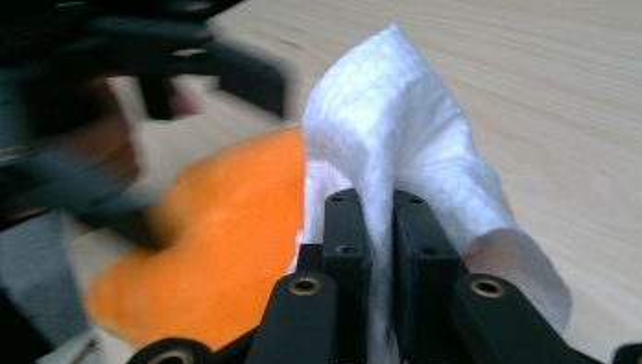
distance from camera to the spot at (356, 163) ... 0.098 m.
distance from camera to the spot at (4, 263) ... 1.402 m.
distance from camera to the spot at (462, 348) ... 0.063 m.
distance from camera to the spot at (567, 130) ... 0.236 m.
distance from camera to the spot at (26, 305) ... 1.228 m.
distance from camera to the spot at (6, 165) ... 0.120 m.
